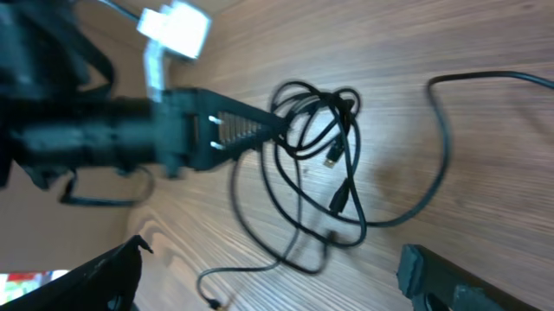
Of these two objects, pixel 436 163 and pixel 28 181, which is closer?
pixel 436 163

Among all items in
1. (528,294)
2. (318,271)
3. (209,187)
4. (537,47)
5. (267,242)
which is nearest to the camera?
(528,294)

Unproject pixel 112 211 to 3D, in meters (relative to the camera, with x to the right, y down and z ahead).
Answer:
(-0.489, 0.172, 0.846)

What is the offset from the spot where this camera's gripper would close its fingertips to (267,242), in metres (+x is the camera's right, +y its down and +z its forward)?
(-0.011, 0.103, 0.347)

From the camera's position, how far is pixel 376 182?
33.9 cm

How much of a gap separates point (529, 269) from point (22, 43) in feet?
1.317

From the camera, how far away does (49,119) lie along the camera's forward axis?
0.192m

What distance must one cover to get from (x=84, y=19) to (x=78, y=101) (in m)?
0.733

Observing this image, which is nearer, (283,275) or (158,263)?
(283,275)

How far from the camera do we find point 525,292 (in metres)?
0.230

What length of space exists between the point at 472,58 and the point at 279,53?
0.317 meters

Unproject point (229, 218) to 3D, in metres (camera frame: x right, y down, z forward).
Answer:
(-0.082, 0.117, 0.520)

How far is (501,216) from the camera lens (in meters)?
0.250

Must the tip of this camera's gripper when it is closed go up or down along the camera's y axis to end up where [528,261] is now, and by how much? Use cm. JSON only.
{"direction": "down", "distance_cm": 5.4}

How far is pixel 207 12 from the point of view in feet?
2.479

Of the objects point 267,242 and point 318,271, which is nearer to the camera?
point 318,271

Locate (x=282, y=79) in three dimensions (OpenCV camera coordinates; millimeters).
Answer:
(15, -134, 502)

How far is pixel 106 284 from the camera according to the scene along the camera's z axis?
0.247 ft

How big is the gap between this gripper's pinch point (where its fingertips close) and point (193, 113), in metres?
0.137

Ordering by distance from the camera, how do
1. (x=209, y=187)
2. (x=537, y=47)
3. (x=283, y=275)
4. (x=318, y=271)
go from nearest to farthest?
(x=537, y=47) < (x=318, y=271) < (x=283, y=275) < (x=209, y=187)

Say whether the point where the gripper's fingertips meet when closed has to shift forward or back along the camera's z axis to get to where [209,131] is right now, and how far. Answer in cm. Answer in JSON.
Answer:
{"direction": "forward", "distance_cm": 11.6}

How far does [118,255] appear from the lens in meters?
0.081

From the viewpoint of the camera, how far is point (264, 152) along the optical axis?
48.8 cm

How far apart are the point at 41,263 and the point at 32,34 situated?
819mm

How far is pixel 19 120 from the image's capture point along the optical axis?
18.8 cm

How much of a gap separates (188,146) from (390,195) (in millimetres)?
236

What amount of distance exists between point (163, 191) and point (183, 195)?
0.111 m
